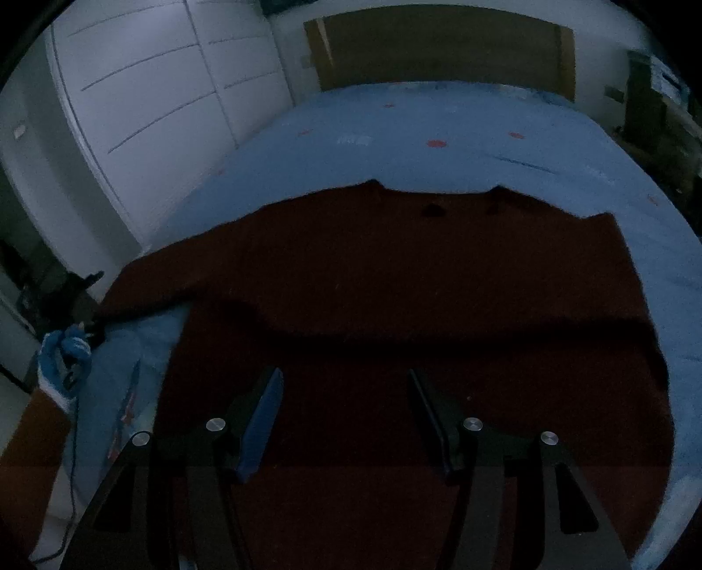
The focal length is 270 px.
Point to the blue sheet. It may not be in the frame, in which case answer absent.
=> (438, 130)
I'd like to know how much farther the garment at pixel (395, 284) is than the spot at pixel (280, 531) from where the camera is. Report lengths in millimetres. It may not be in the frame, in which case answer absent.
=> 97 mm
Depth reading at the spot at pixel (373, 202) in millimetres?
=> 316 mm
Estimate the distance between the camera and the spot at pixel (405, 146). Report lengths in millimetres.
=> 475 mm
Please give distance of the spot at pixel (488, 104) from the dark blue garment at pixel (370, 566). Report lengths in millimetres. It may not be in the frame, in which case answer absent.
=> absent
